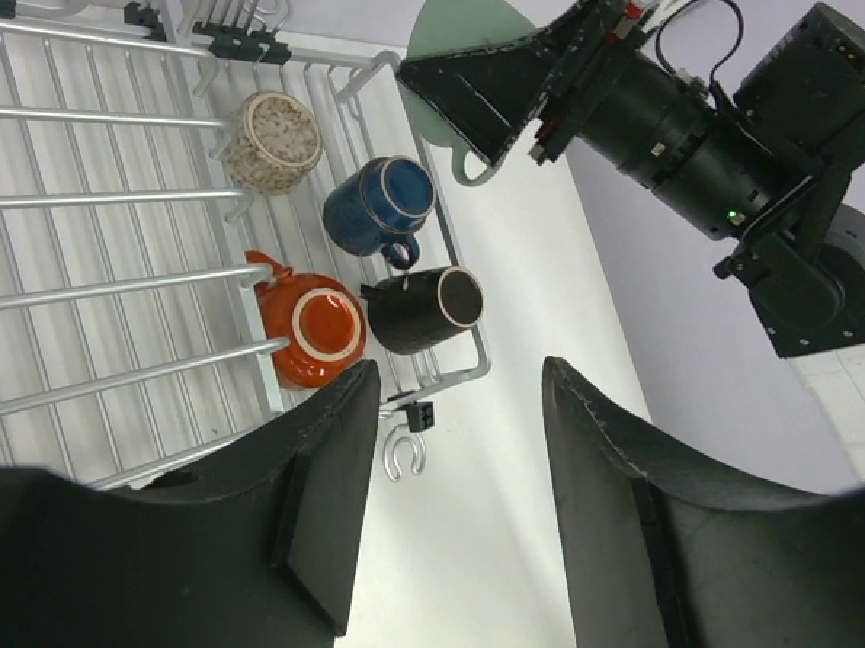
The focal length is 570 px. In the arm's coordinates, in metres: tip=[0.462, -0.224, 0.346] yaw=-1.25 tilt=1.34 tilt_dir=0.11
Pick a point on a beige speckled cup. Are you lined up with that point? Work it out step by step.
Beige speckled cup: at (275, 147)
Spot straight below the gripper: (144, 466)
Offset right in the picture ≈ 0.025 m
Offset up in the picture ≈ 0.219 m
Picture right, in the arm's axes = (cos(yaw), sin(yaw)) = (cos(-1.25), sin(-1.25)) = (0.315, -0.949)
Picture up, in the arm's axes = (-sin(yaw), cos(yaw)) = (0.949, 0.315)
Move = offset right * picture right + offset up * picture up = 0.025 * (0.315, -0.949) + 0.219 * (0.949, 0.315) = (0.216, 0.045) m
Target = tip + move = (0.462, -0.224) + (0.216, 0.045) = (0.678, -0.179) m
Length of the move = sqrt(0.216^2 + 0.045^2) = 0.221 m
Lined up (within 0.02 m)? 0.221 >= 0.02, so no
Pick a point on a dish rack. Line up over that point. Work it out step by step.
Dish rack: at (125, 349)
Spot straight below the gripper: (144, 466)
Offset right in the picture ≈ -0.027 m
Offset up in the picture ≈ 0.075 m
Picture right, in the arm's axes = (cos(yaw), sin(yaw)) = (cos(-1.25), sin(-1.25)) = (0.315, -0.949)
Picture up, in the arm's axes = (-sin(yaw), cos(yaw)) = (0.949, 0.315)
Move = offset right * picture right + offset up * picture up = -0.027 * (0.315, -0.949) + 0.075 * (0.949, 0.315) = (0.063, 0.049) m
Target = tip + move = (0.462, -0.224) + (0.063, 0.049) = (0.525, -0.175) m
Length of the move = sqrt(0.063^2 + 0.049^2) = 0.080 m
Lined up already (within 0.02 m)? 0.080 >= 0.02, so no
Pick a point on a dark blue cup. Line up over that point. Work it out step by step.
Dark blue cup: at (375, 212)
Spot straight below the gripper: (144, 466)
Offset right in the picture ≈ 0.098 m
Offset up in the picture ≈ 0.181 m
Picture right, in the arm's axes = (cos(yaw), sin(yaw)) = (cos(-1.25), sin(-1.25)) = (0.315, -0.949)
Picture up, in the arm's axes = (-sin(yaw), cos(yaw)) = (0.949, 0.315)
Move = offset right * picture right + offset up * picture up = 0.098 * (0.315, -0.949) + 0.181 * (0.949, 0.315) = (0.203, -0.036) m
Target = tip + move = (0.462, -0.224) + (0.203, -0.036) = (0.665, -0.260) m
Length of the move = sqrt(0.203^2 + (-0.036)^2) = 0.206 m
Lined up already (within 0.02 m)? 0.206 >= 0.02, so no
